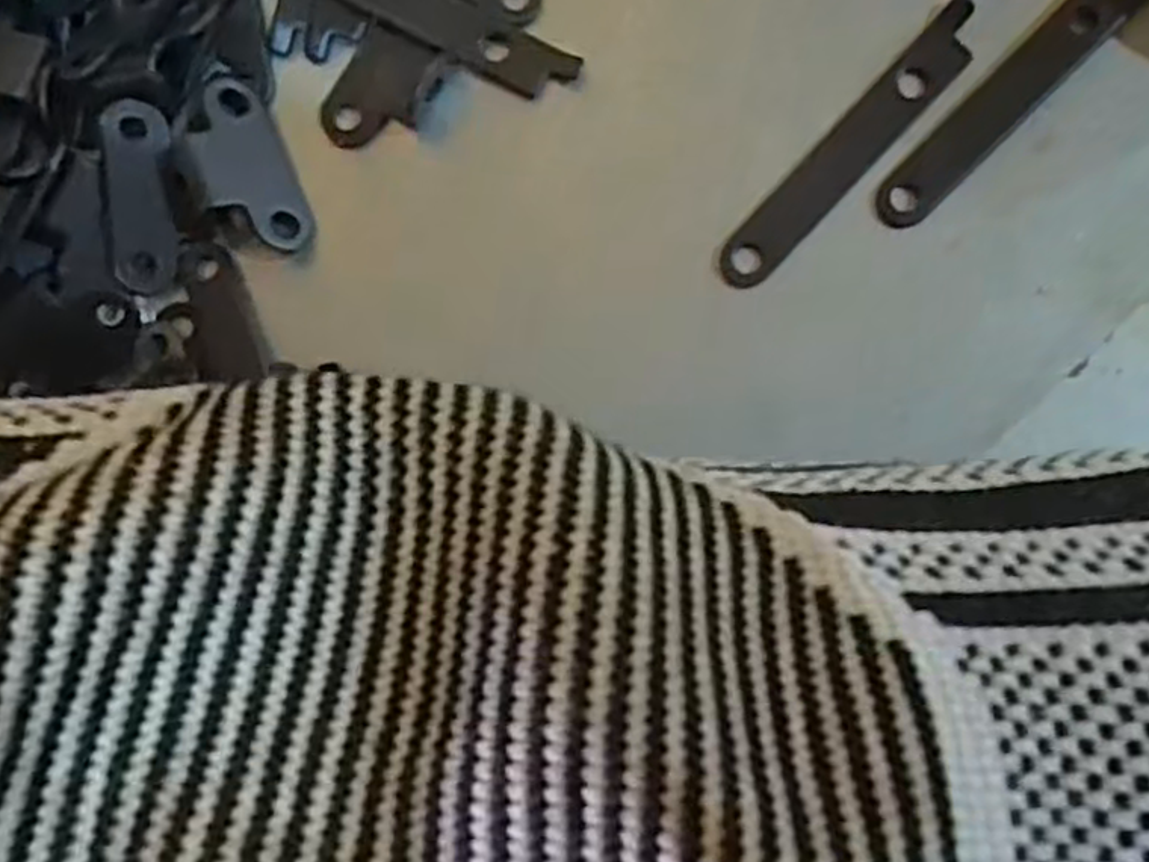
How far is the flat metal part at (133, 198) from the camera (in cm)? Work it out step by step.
Endpoints: (132, 99), (147, 298)
Actual size ≈ 3.2 cm
Size in the image = sqrt((147 - 132)^2 + (298 - 99)^2) = 200 px
Focal length ≈ 1030 px
Depth = focal length * actual size / size in the image = 1030 * 3.2 / 200 = 16.5 cm
